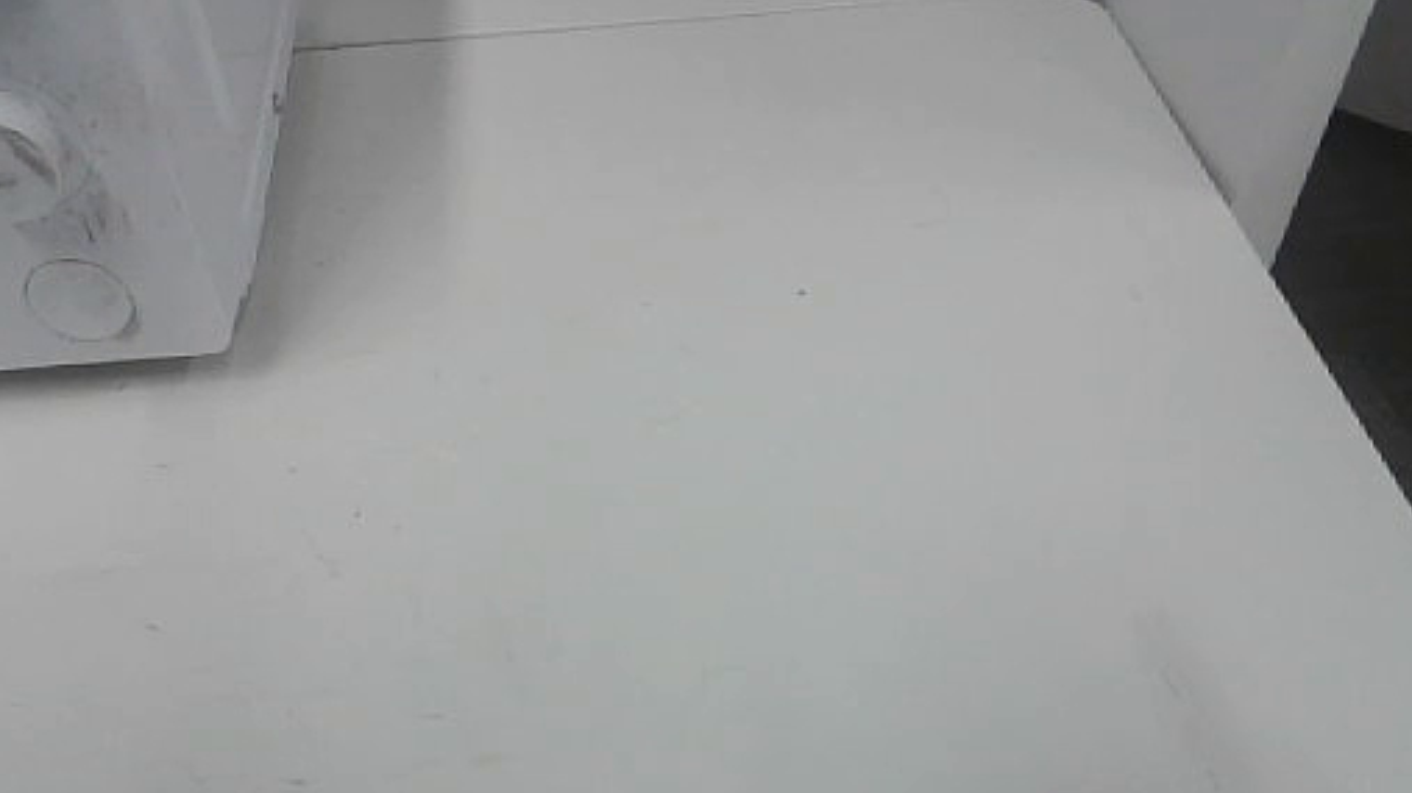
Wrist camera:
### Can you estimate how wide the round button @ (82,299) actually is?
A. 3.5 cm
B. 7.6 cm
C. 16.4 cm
A

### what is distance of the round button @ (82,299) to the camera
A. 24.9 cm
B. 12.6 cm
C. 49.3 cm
C

